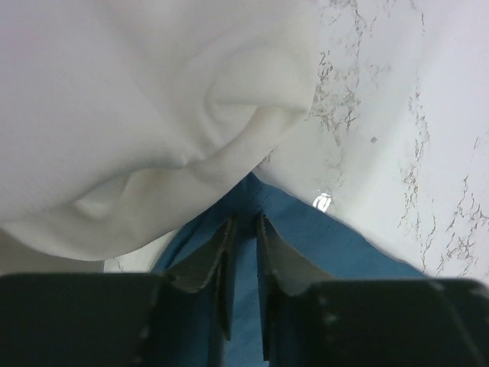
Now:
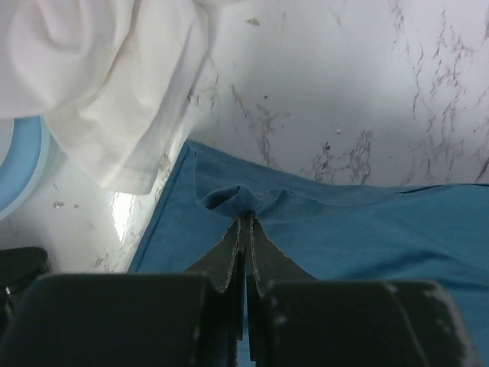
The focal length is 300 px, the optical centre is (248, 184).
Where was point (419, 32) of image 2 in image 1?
[435, 205]
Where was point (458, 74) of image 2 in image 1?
[471, 247]
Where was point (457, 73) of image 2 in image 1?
[471, 246]
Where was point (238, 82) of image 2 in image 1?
hidden
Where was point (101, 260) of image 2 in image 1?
out of view
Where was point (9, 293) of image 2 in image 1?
out of view
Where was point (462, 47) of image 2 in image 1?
[481, 218]
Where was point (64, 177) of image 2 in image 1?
out of view
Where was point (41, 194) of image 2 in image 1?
out of view
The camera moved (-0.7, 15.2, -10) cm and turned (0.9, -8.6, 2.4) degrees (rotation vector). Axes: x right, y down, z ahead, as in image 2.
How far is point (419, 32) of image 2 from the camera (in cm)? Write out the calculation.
Match in image 1: (435, 205)
Lens distortion: small
Without the rotation = (435, 205) rotated by (-0.9, 8.6, -2.4) degrees = (506, 203)
Parallax in y = 203 − 32 = 171 px
Pixels from centre = 203 − 184 = 19 px
Depth = (focal length × move down − pixels from centre × move ahead) ÷ parallax = (300 × 15.2 − 19 × (-10)) ÷ 171 = (4560 − (-190)) ÷ 171 = 4750 ÷ 171 = 27.8 cm
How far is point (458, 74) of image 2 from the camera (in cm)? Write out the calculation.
Match in image 1: (471, 247)
Lens distortion: small
Without the rotation = (471, 247) rotated by (-0.9, 8.6, -2.4) degrees = (554, 249)
Parallax in y = 249 − 74 = 175 px
Pixels from centre = 249 − 184 = 65 px
Depth = (focal length × move down − pixels from centre × move ahead) ÷ parallax = (300 × 15.2 − 65 × (-10)) ÷ 175 = (4560 − (-650)) ÷ 175 = 5210 ÷ 175 = 29.8 cm
